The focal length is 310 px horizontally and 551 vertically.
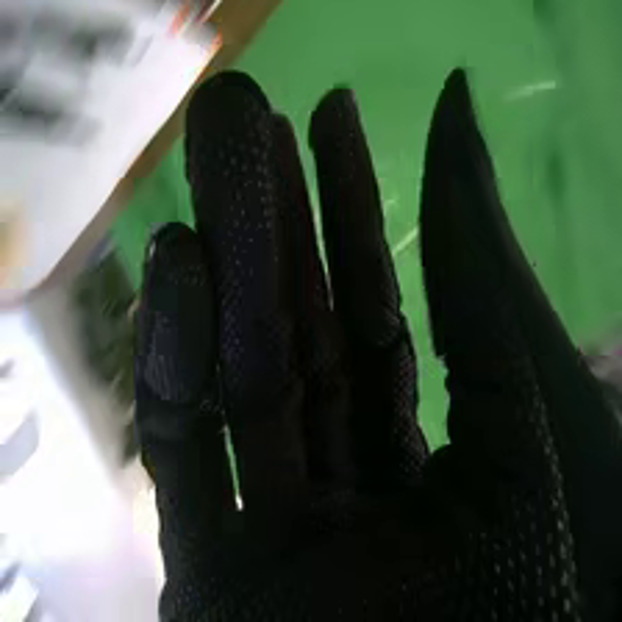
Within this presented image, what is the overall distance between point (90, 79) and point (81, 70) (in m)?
0.012

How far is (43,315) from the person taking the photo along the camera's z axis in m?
2.458

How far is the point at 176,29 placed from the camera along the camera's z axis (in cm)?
26.6

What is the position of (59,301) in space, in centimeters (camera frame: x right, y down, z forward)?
(-208.7, -3.5, 255.0)

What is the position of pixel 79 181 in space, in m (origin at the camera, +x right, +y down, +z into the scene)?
(-0.231, -0.070, 0.306)

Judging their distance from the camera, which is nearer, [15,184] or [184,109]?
[15,184]

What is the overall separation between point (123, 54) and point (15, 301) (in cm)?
25.8

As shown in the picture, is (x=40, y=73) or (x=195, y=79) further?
(x=195, y=79)

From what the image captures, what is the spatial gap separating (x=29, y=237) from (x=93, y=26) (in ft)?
0.578

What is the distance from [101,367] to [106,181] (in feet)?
9.387

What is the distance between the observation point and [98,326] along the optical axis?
2662 mm

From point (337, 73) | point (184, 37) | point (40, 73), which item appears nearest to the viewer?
point (40, 73)

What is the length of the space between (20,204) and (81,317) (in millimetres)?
2981

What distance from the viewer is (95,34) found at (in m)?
0.207

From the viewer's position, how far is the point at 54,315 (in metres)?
2.513

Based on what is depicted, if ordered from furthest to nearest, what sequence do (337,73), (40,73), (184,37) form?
(337,73) → (184,37) → (40,73)

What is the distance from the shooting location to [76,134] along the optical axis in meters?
0.256

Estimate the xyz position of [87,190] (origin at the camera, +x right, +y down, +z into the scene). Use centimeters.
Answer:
(-24.0, -7.1, 33.0)

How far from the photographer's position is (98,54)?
219 millimetres

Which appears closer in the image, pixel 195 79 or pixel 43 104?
pixel 43 104

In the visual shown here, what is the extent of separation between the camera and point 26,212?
271 mm

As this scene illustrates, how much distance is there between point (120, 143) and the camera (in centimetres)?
31.9
